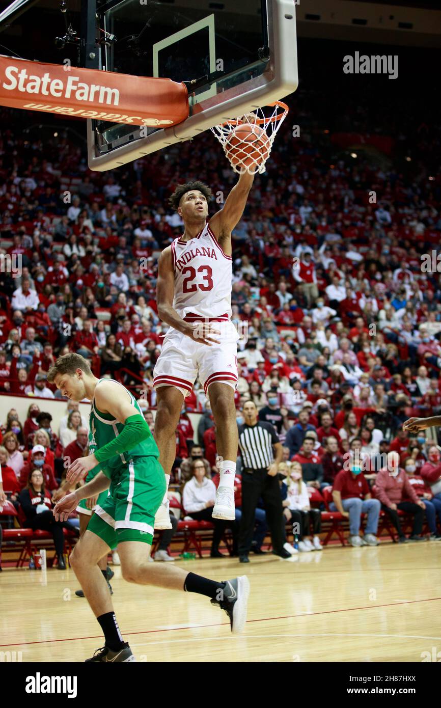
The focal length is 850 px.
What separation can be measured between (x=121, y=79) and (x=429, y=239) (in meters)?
20.3

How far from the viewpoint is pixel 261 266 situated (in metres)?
21.4

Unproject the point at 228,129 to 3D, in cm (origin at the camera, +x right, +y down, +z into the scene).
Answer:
(6, -180, 681)

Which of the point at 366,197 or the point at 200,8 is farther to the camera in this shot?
the point at 366,197

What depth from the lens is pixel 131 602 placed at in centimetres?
870

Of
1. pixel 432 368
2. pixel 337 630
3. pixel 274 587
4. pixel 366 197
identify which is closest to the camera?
pixel 337 630

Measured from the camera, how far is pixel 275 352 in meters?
17.5

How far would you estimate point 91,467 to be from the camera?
5.06 meters

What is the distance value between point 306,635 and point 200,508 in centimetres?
669

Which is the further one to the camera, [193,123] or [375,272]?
[375,272]

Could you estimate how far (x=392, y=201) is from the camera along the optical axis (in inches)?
1043

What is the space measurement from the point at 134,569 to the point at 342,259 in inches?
734

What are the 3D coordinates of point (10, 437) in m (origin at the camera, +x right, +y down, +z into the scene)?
(-3.09, 1.22, 12.52)

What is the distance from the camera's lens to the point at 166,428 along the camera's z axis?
20.6 ft

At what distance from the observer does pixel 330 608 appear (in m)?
7.78

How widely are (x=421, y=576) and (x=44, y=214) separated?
41.5ft

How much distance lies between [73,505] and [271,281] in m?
15.9

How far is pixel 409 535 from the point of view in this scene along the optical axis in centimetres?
1556

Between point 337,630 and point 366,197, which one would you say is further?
point 366,197

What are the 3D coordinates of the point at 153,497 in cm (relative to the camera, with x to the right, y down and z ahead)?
(-41, 89, 527)

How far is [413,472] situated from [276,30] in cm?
1143

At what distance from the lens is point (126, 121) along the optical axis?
6273 mm

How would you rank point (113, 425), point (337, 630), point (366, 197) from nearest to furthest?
1. point (113, 425)
2. point (337, 630)
3. point (366, 197)
